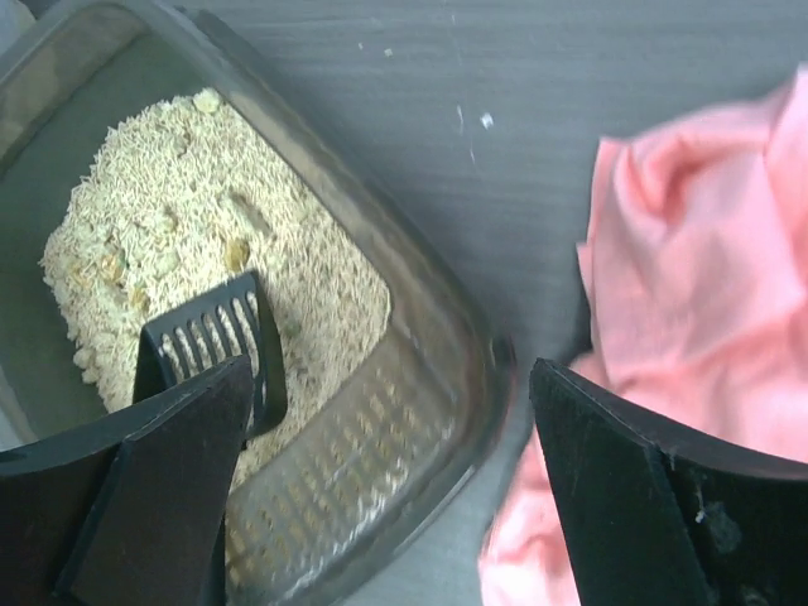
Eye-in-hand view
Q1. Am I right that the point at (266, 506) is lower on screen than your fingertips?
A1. yep

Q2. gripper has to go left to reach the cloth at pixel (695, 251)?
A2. nope

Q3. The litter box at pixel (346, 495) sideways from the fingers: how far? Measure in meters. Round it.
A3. 0.02 meters to the left

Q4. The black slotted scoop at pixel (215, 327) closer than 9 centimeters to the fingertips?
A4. nope

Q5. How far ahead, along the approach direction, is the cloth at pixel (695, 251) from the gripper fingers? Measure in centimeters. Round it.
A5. 8 centimeters

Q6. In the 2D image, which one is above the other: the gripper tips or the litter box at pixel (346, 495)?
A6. the gripper tips

